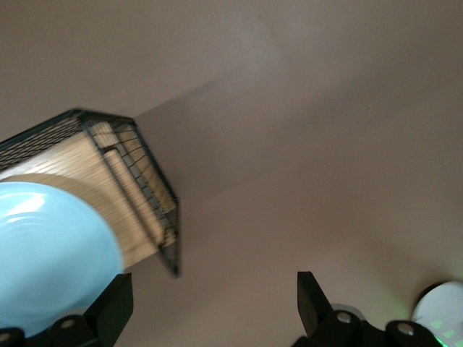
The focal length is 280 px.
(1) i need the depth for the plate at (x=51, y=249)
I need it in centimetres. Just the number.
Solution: 28.3
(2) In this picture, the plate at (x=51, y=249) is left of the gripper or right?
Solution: left
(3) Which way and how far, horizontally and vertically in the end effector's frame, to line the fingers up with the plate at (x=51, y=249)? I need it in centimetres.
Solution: left: 17.3, down: 3.1
